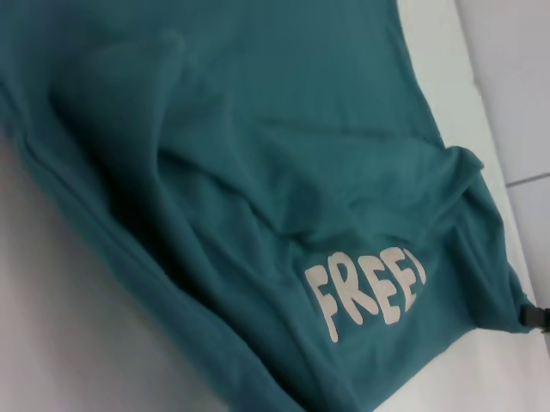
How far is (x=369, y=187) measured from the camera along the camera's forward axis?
17.09 inches

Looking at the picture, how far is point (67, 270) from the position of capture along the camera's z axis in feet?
0.680

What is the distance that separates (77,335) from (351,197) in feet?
0.825

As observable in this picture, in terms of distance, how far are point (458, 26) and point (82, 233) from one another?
2.741ft

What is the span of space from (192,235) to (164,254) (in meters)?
0.016

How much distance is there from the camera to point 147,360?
0.741 ft

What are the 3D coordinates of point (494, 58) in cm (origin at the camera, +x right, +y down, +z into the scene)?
(36.9, -24.8, 86.8)

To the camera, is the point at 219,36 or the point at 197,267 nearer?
the point at 197,267

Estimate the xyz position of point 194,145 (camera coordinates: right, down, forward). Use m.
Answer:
(-0.039, -0.034, 0.276)

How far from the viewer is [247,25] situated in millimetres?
359

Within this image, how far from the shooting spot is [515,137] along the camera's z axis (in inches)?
33.14

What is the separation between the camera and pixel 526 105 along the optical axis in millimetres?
832

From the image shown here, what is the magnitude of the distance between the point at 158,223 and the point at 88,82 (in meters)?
0.069

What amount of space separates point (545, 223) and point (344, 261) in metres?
0.570

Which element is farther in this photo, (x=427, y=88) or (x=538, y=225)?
(x=538, y=225)

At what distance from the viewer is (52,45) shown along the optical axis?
0.744 feet

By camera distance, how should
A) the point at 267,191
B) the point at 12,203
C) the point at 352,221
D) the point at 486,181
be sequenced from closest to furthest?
1. the point at 12,203
2. the point at 267,191
3. the point at 352,221
4. the point at 486,181

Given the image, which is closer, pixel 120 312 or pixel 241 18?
pixel 120 312

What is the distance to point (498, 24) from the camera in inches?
34.14

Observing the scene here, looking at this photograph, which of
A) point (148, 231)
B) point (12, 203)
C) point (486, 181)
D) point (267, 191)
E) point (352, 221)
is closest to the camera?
point (12, 203)

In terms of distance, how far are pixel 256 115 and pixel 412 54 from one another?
0.372 m

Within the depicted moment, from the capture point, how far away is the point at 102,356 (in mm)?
210

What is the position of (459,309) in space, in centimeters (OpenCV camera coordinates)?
(18.8, 10.0, 52.4)
